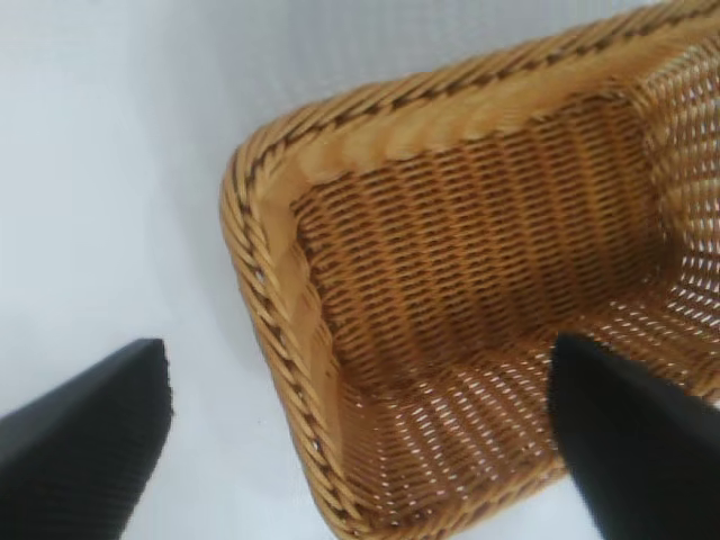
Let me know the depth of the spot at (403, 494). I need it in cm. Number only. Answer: 25.5
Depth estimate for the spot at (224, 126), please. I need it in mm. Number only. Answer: 293
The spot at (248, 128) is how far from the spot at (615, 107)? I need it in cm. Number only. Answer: 20.5
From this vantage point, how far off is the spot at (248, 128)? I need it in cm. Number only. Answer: 29.6
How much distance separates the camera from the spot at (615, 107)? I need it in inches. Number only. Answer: 13.0
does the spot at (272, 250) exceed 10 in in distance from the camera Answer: No.
